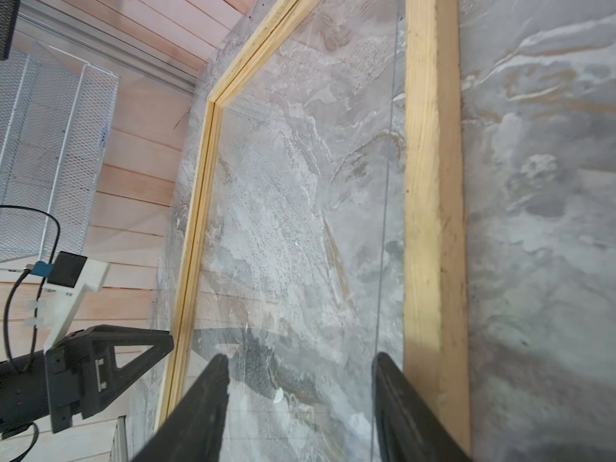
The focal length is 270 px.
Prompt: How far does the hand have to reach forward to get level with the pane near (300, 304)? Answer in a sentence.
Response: Along where the gripper points, the separation between its tips and the pane near (300, 304) is 0.074m.

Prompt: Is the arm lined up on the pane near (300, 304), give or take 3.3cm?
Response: No

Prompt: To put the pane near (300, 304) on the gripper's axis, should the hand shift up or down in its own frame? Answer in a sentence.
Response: For pointing at the pane near (300, 304), the required vertical shift in the tool frame is down.

